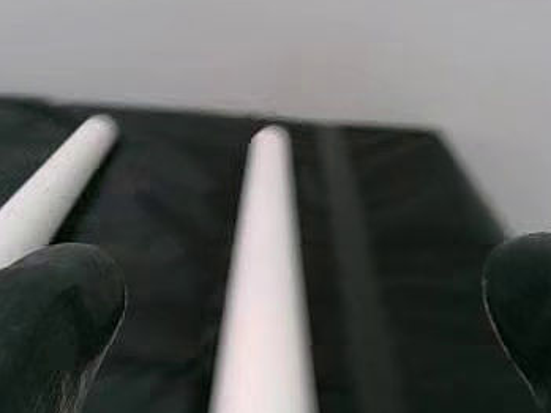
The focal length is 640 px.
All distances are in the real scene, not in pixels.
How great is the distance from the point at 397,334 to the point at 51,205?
0.200 meters

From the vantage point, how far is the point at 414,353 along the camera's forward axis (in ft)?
0.845

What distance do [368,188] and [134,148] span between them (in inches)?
6.43

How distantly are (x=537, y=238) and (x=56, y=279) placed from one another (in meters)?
0.069

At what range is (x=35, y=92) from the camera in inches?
20.25

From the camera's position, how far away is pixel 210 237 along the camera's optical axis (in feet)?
1.210

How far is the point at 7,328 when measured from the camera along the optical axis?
0.069m

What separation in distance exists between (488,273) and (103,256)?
0.191 ft

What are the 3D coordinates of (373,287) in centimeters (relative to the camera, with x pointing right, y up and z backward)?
(4.6, -3.8, -30.1)

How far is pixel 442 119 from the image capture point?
0.521 m

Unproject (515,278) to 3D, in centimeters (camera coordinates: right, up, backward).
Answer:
(3.4, -1.0, -9.1)

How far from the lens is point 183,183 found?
0.406 meters

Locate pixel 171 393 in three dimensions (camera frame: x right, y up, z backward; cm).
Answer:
(-4.3, -7.6, -25.9)

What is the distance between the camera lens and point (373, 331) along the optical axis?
26.9 cm

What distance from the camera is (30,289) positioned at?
7.6 cm

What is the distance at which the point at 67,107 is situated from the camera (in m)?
0.497
